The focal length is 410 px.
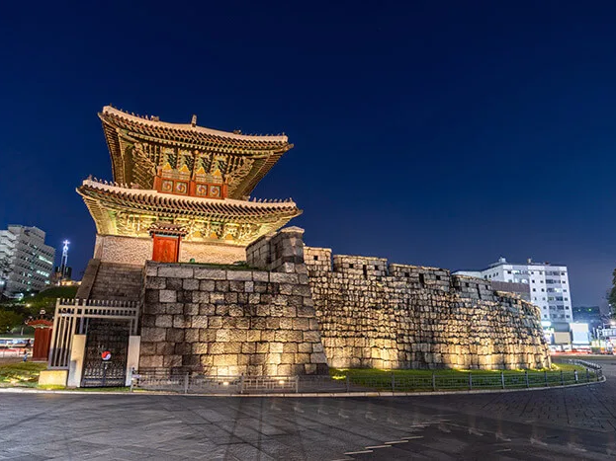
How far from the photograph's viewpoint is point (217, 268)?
1577 centimetres

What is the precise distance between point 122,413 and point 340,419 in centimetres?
455

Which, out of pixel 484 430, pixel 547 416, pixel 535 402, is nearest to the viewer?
pixel 484 430

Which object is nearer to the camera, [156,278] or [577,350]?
[156,278]

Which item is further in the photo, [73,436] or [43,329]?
[43,329]

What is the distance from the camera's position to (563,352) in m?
71.2

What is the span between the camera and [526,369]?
23567mm

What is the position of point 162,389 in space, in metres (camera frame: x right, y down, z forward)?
(-4.29, 4.70, 12.22)

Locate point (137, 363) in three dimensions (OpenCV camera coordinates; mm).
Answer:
(-5312, 4170, 12919)

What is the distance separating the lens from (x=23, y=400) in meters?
9.94

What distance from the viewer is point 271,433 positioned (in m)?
7.20

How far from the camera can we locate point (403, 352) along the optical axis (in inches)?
802

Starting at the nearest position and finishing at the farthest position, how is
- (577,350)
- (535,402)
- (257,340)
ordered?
(535,402), (257,340), (577,350)

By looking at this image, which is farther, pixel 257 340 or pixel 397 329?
pixel 397 329

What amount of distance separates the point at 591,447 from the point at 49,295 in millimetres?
42824

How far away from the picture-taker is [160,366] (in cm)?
1317

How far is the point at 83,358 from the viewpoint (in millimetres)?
12298

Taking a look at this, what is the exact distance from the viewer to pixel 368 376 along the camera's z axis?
14.6m

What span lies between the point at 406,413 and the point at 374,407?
1.05 metres

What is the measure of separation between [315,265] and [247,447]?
14.5m

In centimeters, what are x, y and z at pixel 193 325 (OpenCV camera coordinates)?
(-393, 326, 1417)

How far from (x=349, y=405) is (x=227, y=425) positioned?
4062mm

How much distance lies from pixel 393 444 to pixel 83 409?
21.7 feet
